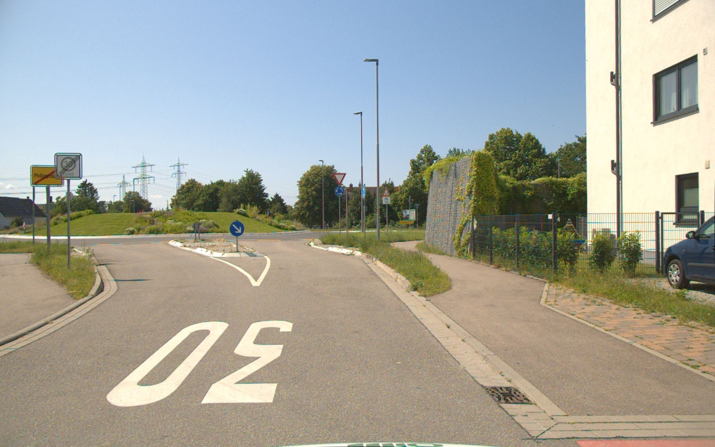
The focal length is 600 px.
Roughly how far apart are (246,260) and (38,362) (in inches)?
566

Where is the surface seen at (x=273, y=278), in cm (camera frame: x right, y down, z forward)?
(-226, 140, 1511)

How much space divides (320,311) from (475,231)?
1169cm

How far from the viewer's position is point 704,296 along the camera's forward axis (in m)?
10.6

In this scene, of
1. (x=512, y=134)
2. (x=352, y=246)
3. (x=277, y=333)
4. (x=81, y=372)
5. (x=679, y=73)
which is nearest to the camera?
(x=81, y=372)

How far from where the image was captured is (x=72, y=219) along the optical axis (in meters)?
48.6

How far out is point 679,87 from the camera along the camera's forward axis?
16334mm

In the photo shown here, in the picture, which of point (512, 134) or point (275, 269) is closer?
point (275, 269)

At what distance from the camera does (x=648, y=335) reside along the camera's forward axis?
309 inches

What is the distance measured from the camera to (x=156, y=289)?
13494mm

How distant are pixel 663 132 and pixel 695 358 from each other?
1209cm

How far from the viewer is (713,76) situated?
14698 mm

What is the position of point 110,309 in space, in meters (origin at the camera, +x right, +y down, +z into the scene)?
(-4.48, 1.52, 10.64)

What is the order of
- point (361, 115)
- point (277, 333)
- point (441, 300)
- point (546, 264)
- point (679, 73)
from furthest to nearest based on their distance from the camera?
point (361, 115) > point (679, 73) > point (546, 264) > point (441, 300) > point (277, 333)

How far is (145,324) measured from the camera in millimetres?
8993

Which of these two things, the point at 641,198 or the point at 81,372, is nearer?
the point at 81,372

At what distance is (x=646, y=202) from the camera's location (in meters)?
18.0

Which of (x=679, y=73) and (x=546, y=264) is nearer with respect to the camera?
(x=546, y=264)

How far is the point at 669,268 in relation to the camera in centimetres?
1232

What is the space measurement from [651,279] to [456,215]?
1148 centimetres

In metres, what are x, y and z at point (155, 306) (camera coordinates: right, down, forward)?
(-3.78, 1.50, 10.91)

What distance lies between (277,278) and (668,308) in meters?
9.04

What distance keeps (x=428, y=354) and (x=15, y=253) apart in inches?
1081
